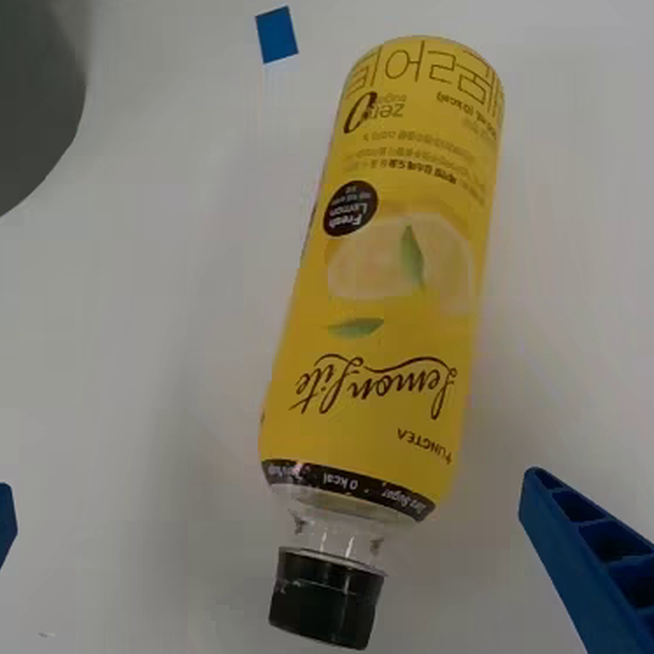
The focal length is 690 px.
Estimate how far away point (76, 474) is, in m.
0.279
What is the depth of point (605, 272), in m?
0.257
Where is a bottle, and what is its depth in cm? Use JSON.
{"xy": [395, 298], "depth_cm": 20.8}
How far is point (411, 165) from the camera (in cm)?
22.6
